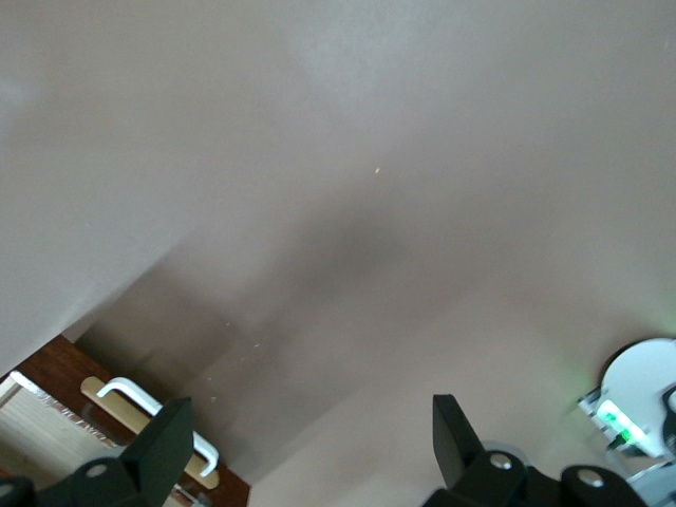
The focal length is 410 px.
**Question:** What's the range from the camera to the spot at (583, 244) in cm?
**Answer:** Approx. 58.5 centimeters.

**Question:** What's the range from the camera to the spot at (370, 382) in cm?
**Answer:** Approx. 65.1 centimeters.

**Question:** What's the range from the camera to the spot at (45, 295) in cm?
**Answer:** Approx. 59.7 centimeters.

**Question:** What's the range from the camera to the spot at (524, 168) in cm?
**Answer:** Approx. 55.0 centimeters.

**Question:** What's the range from the camera to the spot at (304, 390) in cm?
**Answer:** Approx. 65.4 centimeters.

**Question:** What's the range from the camera to the spot at (649, 155) in cm?
**Answer:** Approx. 54.7 centimeters.

**Question:** Can you tell how far the spot at (55, 392) is from the camera in cm?
**Answer:** Approx. 43.7 centimeters.

**Question:** How far would I have to move to get from the spot at (583, 244) to the spot at (524, 168) in a straight line in cm?
**Answer:** Approx. 14.8 centimeters.

